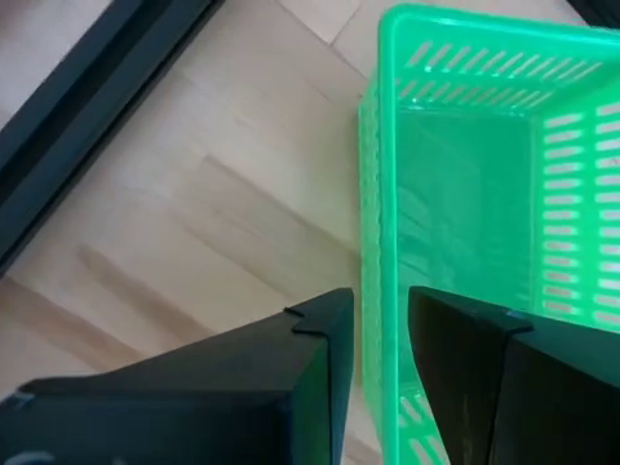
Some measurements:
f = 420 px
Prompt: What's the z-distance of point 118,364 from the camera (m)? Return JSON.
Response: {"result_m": 0.16}

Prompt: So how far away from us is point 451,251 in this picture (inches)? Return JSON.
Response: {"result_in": 8}

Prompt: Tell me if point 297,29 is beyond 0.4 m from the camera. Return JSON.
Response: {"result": false}

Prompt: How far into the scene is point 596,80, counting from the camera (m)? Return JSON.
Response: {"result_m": 0.16}

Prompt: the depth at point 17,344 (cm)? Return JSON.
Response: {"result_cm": 15}

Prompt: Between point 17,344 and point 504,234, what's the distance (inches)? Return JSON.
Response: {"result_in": 8}

